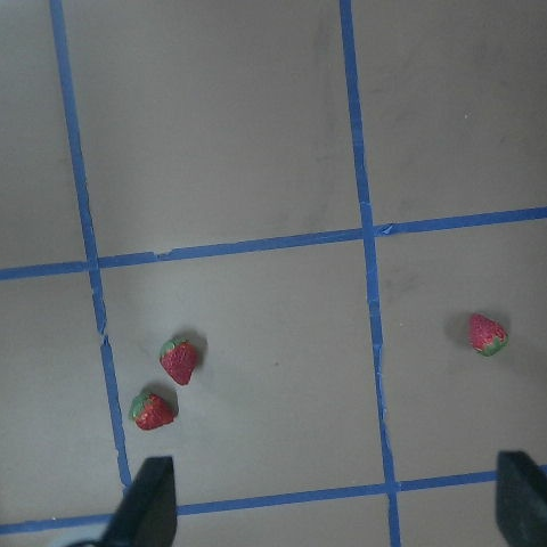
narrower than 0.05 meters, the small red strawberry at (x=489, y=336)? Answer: yes
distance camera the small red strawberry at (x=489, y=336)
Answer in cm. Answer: 44.6
